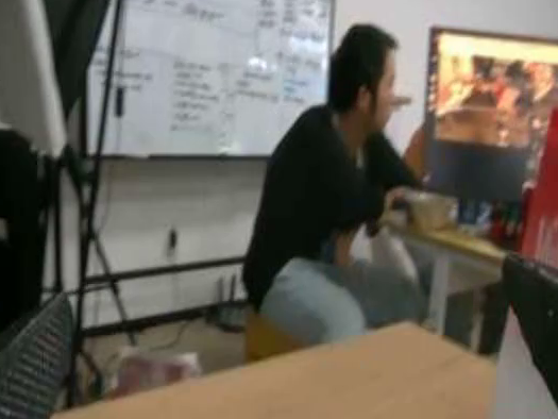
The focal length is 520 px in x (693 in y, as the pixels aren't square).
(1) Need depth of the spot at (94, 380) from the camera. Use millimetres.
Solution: About 2178 millimetres from the camera.
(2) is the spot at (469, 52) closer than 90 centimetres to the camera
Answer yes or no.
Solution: No.
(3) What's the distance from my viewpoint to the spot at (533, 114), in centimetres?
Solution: Looks like 153.9 centimetres.
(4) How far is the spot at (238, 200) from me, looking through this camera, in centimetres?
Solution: 302.0 centimetres, roughly.
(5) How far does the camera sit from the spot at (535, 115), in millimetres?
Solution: Looks like 1539 millimetres.
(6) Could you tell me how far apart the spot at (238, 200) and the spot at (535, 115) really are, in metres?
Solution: I get 1.777 metres.
